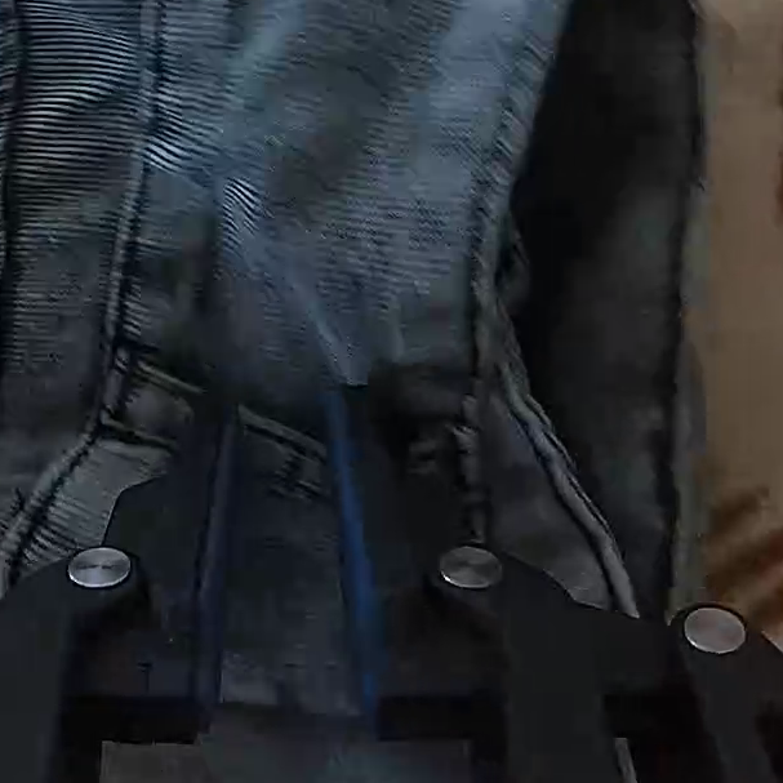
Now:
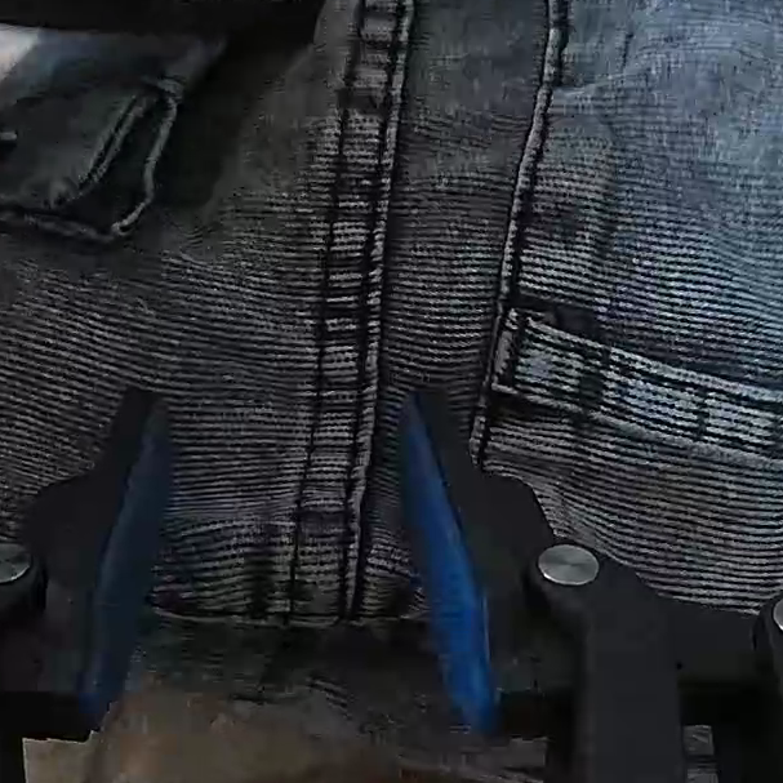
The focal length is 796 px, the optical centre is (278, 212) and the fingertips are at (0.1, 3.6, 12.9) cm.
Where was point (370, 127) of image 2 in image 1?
out of view
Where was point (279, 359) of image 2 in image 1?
out of view
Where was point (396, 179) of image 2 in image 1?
[10, 232]
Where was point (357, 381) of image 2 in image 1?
out of view
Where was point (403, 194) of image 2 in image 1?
[17, 245]
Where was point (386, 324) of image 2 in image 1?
[1, 361]
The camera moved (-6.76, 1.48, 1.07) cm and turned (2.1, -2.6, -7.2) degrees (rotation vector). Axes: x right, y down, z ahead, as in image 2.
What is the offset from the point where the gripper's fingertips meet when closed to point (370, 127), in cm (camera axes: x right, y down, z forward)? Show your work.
Match in image 1: out of view, so can't triangulate
Depth by eye ~ 12.9 cm
Right of the camera = (x - centre x) * depth / focal length = (370 - 278) * 12.9 / 796 = 1.5 cm
Down from the camera = (y - centre y) * depth / focal length = (127 - 212) * 12.9 / 796 = -1.4 cm
From the fingertips = (right, down, depth) - fingertips = (1.5, -1.4, 12.9) - (0.1, 3.6, 12.9) = (1.4, -5.0, 0.0) cm
Between the fingers? no
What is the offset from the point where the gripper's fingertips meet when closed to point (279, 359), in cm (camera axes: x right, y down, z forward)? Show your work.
Match in image 1: out of view, so can't triangulate
Depth by eye ~ 12.0 cm
Right of the camera = (x - centre x) * depth / focal length = (279 - 278) * 12.0 / 796 = 0.0 cm
Down from the camera = (y - centre y) * depth / focal length = (359 - 212) * 12.0 / 796 = 2.2 cm
From the fingertips = (right, down, depth) - fingertips = (0.0, 2.2, 12.0) - (0.1, 3.6, 12.9) = (-0.1, -1.4, -0.9) cm
Between the fingers? maybe
